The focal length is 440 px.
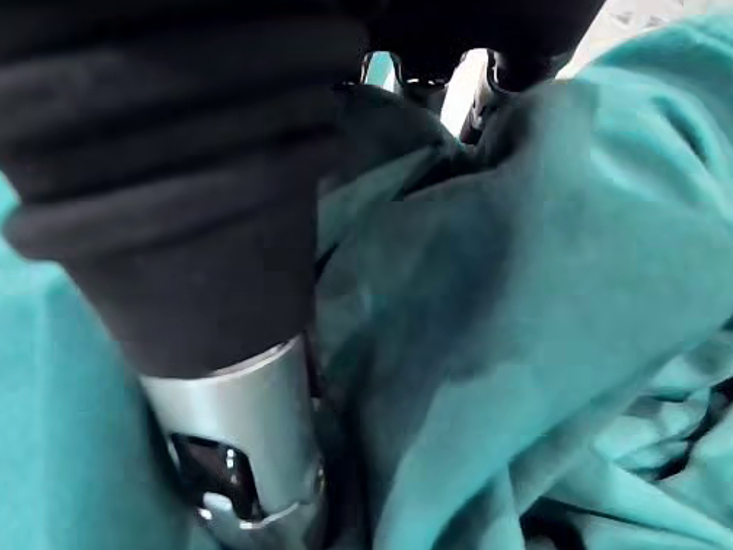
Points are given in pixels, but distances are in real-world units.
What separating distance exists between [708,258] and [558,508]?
0.190 feet

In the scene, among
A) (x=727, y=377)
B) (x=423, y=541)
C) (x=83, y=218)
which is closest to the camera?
(x=83, y=218)

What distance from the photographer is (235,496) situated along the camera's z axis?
6.6 centimetres

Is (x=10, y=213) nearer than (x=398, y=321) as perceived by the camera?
Yes

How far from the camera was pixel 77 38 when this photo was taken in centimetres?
4.0

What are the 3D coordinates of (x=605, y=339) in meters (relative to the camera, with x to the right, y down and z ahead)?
(0.038, 0.010, 0.073)

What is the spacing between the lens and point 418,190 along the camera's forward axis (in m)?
0.099

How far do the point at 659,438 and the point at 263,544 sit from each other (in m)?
0.089

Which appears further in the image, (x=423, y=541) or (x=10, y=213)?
(x=423, y=541)

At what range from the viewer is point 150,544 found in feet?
0.220

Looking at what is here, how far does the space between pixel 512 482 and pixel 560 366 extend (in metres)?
0.022

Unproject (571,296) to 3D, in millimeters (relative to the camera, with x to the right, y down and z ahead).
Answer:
(33, 4, 74)

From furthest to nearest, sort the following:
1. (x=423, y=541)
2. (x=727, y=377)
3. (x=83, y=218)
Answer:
(x=727, y=377) > (x=423, y=541) > (x=83, y=218)

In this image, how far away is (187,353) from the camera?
2.25 inches

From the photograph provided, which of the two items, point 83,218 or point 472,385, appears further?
point 472,385

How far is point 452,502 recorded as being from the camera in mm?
70

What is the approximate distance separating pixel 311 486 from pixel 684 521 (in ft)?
0.258

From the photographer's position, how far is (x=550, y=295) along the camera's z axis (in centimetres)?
7.4

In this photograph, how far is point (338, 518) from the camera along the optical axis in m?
0.082

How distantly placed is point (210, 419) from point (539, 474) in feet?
0.184

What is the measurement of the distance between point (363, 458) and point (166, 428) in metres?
0.037

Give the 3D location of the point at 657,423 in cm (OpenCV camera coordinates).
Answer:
(6.6, 3.4, 10.3)

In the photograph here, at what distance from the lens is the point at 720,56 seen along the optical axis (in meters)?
0.101
